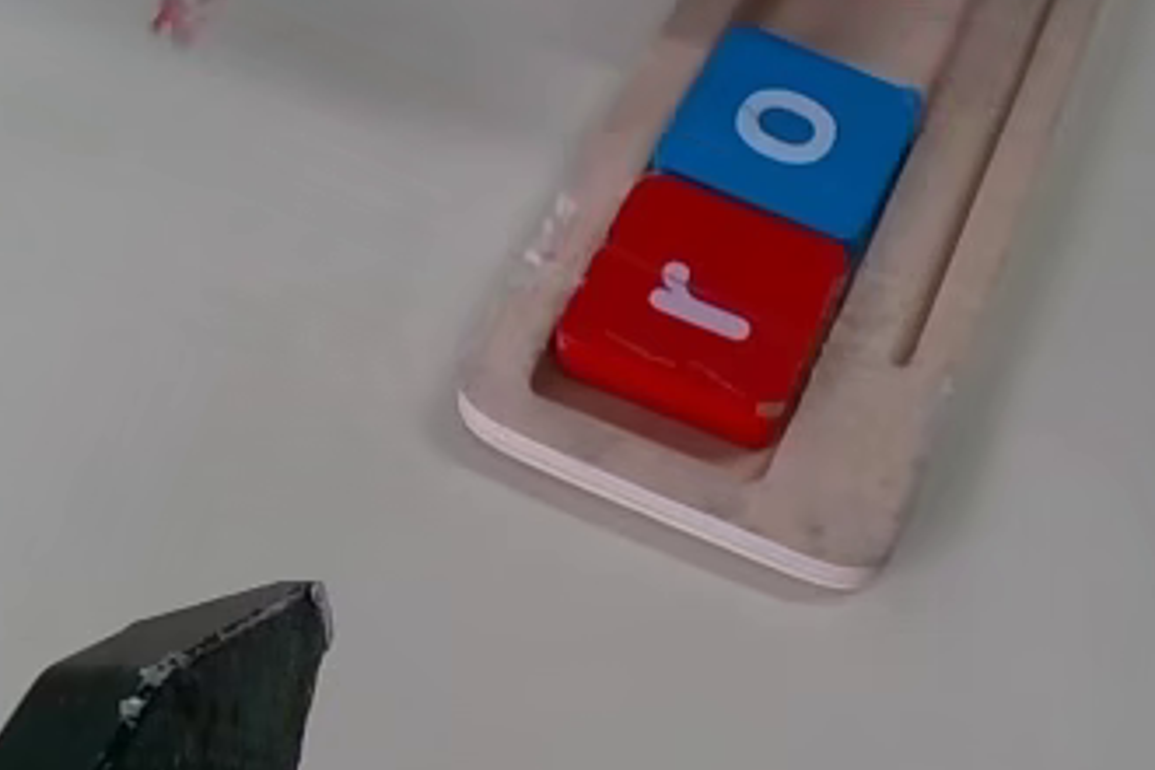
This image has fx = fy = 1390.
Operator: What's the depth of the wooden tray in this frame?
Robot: ~0.217 meters
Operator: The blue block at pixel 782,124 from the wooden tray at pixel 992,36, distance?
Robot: ~0.044 meters
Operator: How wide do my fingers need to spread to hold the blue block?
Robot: ~0.032 meters
